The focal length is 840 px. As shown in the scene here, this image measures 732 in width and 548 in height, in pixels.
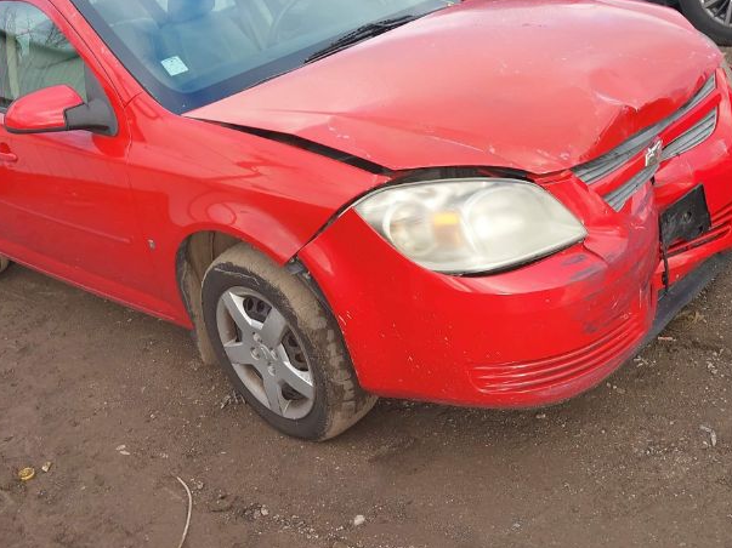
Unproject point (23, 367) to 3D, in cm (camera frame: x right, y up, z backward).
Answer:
(-158, -44, -383)

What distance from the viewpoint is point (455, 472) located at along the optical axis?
2676 millimetres

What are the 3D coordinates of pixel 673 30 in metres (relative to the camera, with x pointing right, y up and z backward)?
(1.05, 0.83, -2.88)

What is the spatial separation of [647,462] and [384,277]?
1002mm

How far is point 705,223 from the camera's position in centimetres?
270

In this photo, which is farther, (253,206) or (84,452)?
(84,452)

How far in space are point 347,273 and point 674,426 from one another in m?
1.17

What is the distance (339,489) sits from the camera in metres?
2.69

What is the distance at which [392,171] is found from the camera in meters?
2.25

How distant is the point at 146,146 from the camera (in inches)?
110

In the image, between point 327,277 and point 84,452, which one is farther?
point 84,452

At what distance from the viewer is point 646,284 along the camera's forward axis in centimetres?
242

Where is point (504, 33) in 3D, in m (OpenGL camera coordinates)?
(0.47, 0.82, -2.84)

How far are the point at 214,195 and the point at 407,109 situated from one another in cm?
67

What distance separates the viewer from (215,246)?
286 cm

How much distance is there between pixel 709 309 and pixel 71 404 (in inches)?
101

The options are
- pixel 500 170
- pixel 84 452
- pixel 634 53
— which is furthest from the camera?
pixel 84 452

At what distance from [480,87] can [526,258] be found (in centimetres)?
57

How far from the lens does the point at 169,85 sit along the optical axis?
2865 mm

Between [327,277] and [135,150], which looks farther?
[135,150]

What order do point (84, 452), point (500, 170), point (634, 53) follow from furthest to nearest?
point (84, 452), point (634, 53), point (500, 170)

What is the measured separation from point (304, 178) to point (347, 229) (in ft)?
0.69

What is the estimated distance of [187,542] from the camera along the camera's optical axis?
102 inches
